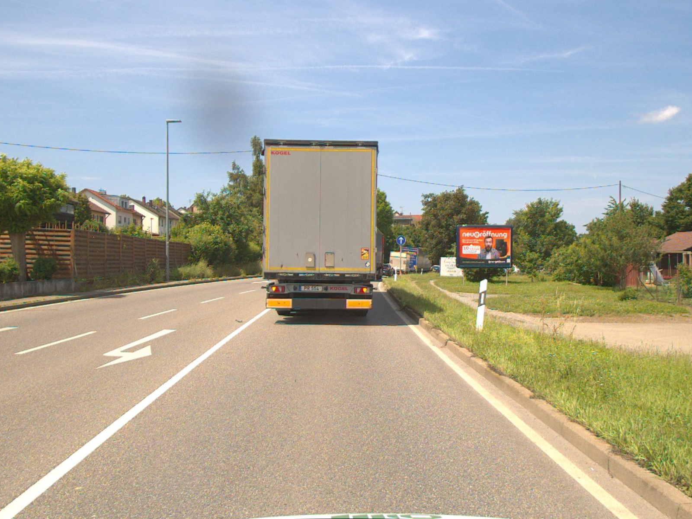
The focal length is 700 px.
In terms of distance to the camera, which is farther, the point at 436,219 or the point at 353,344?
the point at 436,219

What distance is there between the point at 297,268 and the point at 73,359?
626cm

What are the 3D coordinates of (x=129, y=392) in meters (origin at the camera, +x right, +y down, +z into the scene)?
(-2.39, 1.41, 7.74)

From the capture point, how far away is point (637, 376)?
7.49 m

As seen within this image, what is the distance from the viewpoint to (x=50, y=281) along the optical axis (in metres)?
23.6

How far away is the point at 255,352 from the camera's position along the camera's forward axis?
430 inches

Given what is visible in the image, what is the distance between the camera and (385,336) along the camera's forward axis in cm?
1344

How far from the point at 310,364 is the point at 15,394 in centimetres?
382

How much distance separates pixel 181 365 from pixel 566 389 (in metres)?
5.24

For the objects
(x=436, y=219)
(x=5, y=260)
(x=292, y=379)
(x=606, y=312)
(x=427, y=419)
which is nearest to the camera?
(x=427, y=419)

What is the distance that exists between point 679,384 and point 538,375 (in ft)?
4.92

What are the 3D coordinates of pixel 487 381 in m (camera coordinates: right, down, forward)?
(1.78, 1.46, 8.78)

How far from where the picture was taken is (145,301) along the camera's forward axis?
22.4 m

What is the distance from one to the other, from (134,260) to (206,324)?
59.6 feet

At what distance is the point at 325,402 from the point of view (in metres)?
7.27

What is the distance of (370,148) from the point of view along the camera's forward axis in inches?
606

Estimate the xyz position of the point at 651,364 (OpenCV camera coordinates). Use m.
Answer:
(3.80, 1.25, 8.69)

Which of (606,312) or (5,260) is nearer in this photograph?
(5,260)

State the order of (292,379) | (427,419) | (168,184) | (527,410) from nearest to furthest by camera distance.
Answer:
(427,419) → (527,410) → (292,379) → (168,184)

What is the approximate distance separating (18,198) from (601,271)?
3890 centimetres

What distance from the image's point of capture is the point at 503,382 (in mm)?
8242

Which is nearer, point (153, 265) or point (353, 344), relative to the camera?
point (353, 344)

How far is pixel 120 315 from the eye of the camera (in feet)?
57.2
